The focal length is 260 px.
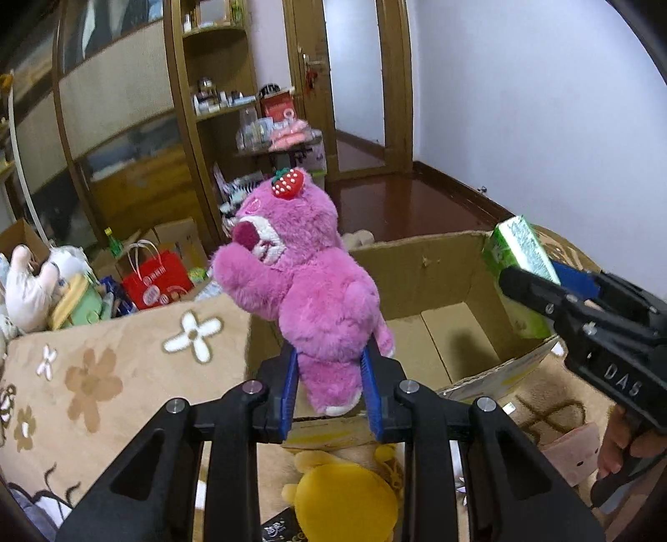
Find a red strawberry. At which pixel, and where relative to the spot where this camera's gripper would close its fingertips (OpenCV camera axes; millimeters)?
[287,181], offset (-18, -73, -28)

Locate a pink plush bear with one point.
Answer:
(300,267)

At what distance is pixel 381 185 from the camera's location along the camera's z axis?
5.899 ft

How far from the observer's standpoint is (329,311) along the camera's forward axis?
9.5 cm

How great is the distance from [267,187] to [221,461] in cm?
10.4

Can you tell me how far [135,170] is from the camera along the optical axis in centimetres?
93.1

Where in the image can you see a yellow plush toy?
[346,496]

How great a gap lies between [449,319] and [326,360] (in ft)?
0.792

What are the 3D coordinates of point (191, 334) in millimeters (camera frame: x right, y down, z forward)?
(-187, 84, 306)

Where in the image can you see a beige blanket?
(104, 367)

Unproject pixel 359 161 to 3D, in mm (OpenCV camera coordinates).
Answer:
(225, -856, 1853)

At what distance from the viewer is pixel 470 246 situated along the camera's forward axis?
24.5 centimetres

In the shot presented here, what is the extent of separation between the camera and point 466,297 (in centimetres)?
29.4

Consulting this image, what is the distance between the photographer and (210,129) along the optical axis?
1.029 m

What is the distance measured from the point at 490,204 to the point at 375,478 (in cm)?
159.8

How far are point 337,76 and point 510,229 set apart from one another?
185.0 cm

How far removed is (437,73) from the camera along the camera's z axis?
4.154 ft

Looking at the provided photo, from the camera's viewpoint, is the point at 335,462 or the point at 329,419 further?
the point at 335,462

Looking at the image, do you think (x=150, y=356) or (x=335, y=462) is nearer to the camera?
(x=335, y=462)

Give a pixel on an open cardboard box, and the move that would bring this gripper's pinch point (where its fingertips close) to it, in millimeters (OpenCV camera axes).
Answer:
[417,263], offset (89, -44, 120)

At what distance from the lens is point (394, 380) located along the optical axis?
8.1cm

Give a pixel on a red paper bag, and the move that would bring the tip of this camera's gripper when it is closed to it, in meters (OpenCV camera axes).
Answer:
(156, 279), offset (-0.582, -0.009, 0.595)

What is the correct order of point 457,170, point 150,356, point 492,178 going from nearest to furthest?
point 150,356 → point 492,178 → point 457,170
